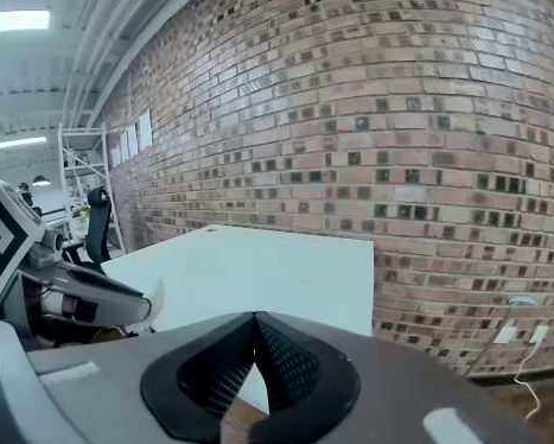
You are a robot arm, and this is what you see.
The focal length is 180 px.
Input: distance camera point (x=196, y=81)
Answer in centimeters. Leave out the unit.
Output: 80.8
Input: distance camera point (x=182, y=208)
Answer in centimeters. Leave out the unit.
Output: 110.6
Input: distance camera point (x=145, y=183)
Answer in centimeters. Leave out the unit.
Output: 129.3
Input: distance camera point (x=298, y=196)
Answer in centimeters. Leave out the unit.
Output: 72.6
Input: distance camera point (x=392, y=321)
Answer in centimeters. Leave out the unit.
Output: 64.6
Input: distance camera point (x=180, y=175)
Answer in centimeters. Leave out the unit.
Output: 103.4
